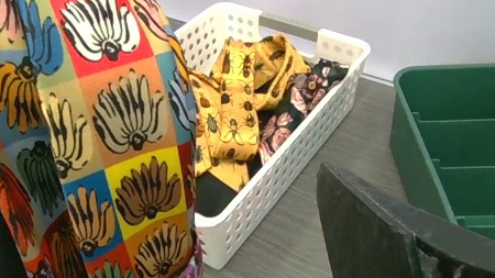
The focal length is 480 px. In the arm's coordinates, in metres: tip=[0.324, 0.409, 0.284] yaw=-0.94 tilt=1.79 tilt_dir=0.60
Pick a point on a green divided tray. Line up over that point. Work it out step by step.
Green divided tray: at (487, 175)
Where the gripper would land: (187, 172)
Error right in the image ~ 0.229 m
Error up in the image ~ 0.178 m
Image right, in the arm's axes = (cos(yaw), sin(yaw)) = (cos(-0.94), sin(-0.94)) = (0.590, -0.808)
Image up, in the arm's axes = (-sin(yaw), cos(yaw)) = (0.808, 0.590)
Move = error right * image right + error up * image up = 0.229 * (0.590, -0.808) + 0.178 * (0.808, 0.590) = (0.279, -0.080) m
Goal = tip + move = (0.324, 0.409) + (0.279, -0.080) = (0.603, 0.329) m
Length of the move = sqrt(0.279**2 + (-0.080)**2) = 0.290 m
Lined up already (within 0.02 m)? 0.290 >= 0.02, so no
